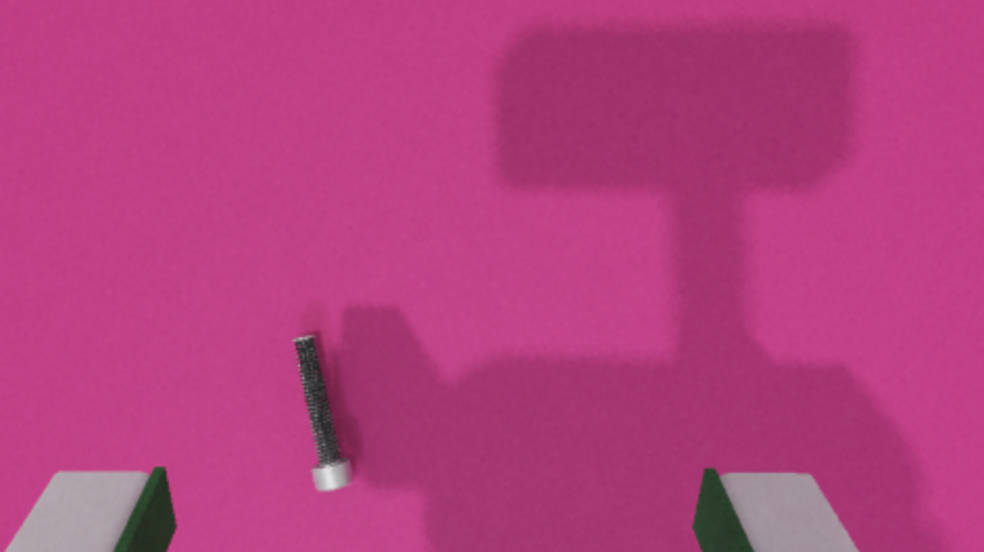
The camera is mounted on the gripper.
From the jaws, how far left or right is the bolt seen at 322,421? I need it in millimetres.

28 millimetres left

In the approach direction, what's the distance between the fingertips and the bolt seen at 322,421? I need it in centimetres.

8.6 centimetres

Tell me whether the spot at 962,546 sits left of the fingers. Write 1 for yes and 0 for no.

0

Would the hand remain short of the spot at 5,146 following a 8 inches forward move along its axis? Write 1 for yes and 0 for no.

0

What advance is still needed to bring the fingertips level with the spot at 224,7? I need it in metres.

0.134 metres

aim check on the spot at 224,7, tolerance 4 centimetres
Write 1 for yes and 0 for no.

0

